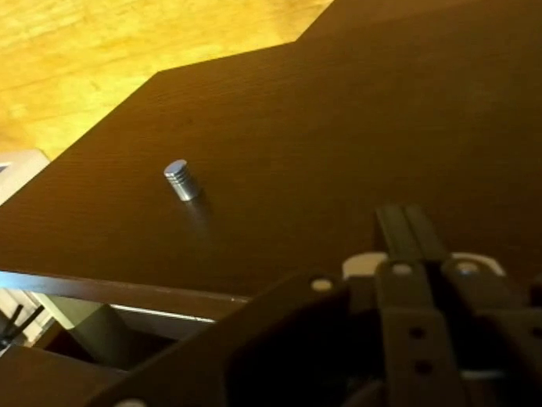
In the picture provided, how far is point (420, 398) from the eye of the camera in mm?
80

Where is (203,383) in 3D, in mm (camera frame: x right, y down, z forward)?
(-11, 29, 94)

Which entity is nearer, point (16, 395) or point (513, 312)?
point (513, 312)

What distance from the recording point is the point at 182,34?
62.37 inches

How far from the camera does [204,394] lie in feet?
0.302

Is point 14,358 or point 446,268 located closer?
point 446,268

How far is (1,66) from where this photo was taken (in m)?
2.207

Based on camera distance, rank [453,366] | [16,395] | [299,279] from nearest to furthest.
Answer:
[453,366], [299,279], [16,395]

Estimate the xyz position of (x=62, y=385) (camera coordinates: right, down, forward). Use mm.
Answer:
(-115, 101, 330)

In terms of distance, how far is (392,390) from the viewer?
0.274 ft

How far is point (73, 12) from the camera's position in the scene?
1.769 m

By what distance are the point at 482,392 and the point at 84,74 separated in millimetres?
2031

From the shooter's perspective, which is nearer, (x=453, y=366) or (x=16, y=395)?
(x=453, y=366)

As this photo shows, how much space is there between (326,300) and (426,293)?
2.1cm

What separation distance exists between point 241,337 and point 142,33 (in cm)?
168.4

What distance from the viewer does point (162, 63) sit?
5.608 feet

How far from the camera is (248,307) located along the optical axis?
114 mm

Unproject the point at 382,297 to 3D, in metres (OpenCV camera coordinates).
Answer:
(0.023, 0.019, 0.116)

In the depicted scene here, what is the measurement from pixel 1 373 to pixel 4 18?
1.924m

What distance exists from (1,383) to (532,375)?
0.346m

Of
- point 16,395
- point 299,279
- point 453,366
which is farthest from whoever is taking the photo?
point 16,395

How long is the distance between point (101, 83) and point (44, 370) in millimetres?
1727

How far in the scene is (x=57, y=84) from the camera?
82.26 inches
